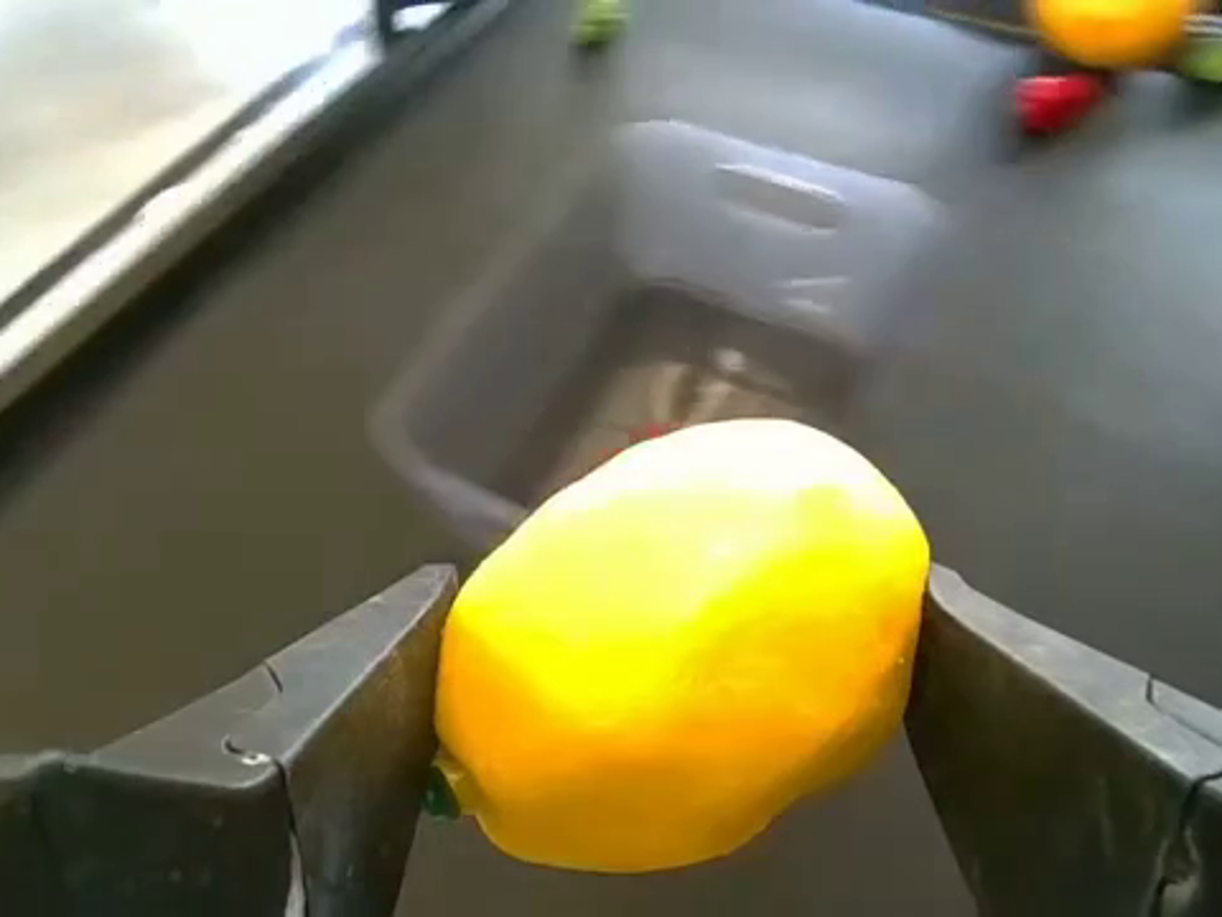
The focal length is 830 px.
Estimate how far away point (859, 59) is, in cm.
50.7
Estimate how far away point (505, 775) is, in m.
0.089
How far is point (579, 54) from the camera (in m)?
0.520
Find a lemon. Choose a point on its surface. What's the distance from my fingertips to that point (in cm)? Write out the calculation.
Where the fingertips would meet: at (651, 612), depth ≈ 11.0 cm
Lemon: at (683, 627), depth ≈ 8.5 cm
Ahead = object depth − fingertip depth = 8.5 − 11.0 = -2.5 cm
Right of the fingertips ≈ 0.1 cm
Down from the fingertips ≈ -0.3 cm
Straight-line distance = √(ahead² + right² + down²) = √((-2.5)² + 0.1² + (-0.3)²) = 2.5 cm
